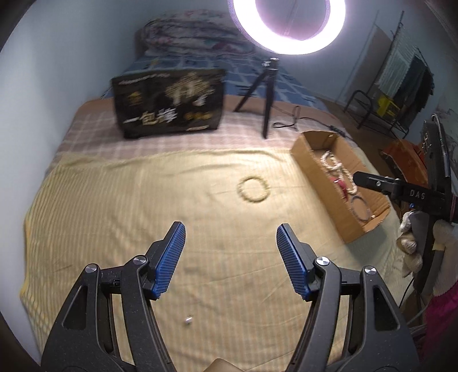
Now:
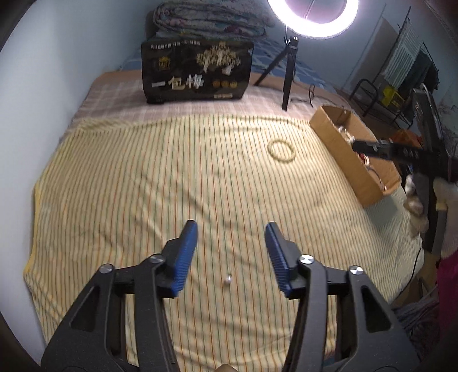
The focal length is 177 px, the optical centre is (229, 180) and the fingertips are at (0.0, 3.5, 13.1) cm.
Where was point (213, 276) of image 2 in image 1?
[175, 315]
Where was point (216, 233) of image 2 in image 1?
[178, 277]
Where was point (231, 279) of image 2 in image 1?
[192, 319]
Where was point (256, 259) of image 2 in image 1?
[216, 303]
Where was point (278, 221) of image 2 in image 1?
[242, 266]
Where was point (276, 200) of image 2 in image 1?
[241, 245]
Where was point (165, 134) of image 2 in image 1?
[136, 174]
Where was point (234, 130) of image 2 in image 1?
[203, 169]
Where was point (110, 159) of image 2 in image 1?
[87, 199]
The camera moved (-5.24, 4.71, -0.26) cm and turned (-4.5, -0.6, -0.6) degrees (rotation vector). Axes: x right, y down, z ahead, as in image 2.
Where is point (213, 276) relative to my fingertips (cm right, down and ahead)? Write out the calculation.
Match in image 1: (175, 315)
Lens distortion: too large to triangulate
Depth by eye ~ 19.2 cm
Right of the camera ~ -1.9 cm
Down from the camera ~ 11.6 cm
Offset = (right, down, depth) - fingertips = (-1.9, 11.6, 19.2) - (0.0, 3.5, 13.1) = (-1.9, 8.1, 6.1) cm
Between the fingers? no
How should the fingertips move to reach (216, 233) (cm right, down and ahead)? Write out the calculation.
Match in image 1: (178, 277)
Lens distortion: too large to triangulate
Depth by eye ~ 22.2 cm
Right of the camera ~ -1.7 cm
Down from the camera ~ 6.8 cm
Offset = (right, down, depth) - fingertips = (-1.7, 6.8, 22.2) - (0.0, 3.5, 13.1) = (-1.7, 3.3, 9.1) cm
Between the fingers? no
